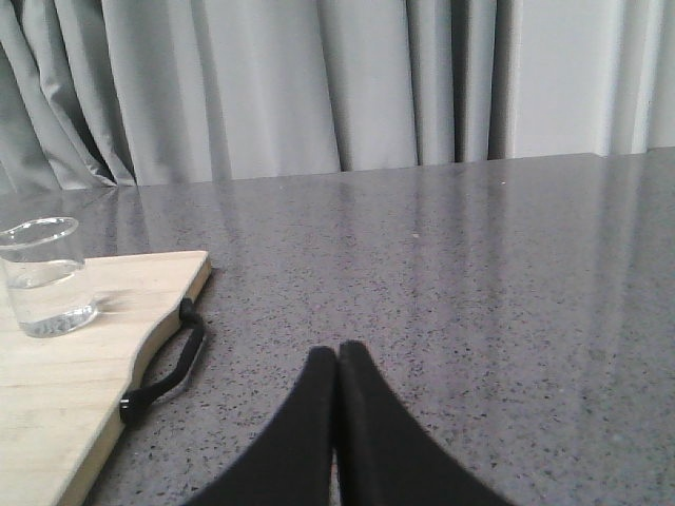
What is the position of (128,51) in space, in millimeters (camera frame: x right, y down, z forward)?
(-276, -248, 674)

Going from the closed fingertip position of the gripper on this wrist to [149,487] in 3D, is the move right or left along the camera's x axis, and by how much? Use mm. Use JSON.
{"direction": "left", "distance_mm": 82}

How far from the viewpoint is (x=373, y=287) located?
0.381 metres

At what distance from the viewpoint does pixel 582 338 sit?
29.9 cm

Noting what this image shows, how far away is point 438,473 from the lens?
0.221ft

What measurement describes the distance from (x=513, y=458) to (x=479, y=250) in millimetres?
233

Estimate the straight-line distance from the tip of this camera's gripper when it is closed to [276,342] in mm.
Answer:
209

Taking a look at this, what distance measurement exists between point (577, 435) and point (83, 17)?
709 millimetres

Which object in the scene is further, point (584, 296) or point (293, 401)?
point (584, 296)

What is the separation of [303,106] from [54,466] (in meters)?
0.570

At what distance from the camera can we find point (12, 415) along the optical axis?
0.797ft

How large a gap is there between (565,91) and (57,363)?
67.3cm

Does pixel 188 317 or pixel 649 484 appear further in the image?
pixel 188 317

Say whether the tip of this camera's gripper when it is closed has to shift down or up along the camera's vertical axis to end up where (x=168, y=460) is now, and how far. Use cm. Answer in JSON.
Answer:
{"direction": "down", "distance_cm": 6.6}

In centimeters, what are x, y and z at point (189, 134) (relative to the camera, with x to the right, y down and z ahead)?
(-21.7, -15.4, 73.9)

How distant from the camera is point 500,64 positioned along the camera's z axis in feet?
2.296

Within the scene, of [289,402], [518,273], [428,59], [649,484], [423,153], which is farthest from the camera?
[423,153]

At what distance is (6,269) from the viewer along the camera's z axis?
29.9 centimetres

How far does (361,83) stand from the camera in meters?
0.699

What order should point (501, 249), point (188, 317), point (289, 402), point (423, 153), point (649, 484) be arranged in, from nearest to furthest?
1. point (289, 402)
2. point (649, 484)
3. point (188, 317)
4. point (501, 249)
5. point (423, 153)

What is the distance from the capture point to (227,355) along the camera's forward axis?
1.017ft

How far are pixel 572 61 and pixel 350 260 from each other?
46.4 cm

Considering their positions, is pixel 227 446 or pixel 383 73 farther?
pixel 383 73

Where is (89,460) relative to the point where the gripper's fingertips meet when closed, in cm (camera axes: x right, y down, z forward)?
(-10.6, 5.9, 9.9)

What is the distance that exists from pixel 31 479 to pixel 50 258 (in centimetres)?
14.1

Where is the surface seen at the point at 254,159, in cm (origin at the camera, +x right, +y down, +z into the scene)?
(-12.7, -12.0, 75.4)

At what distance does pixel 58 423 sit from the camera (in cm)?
23.5
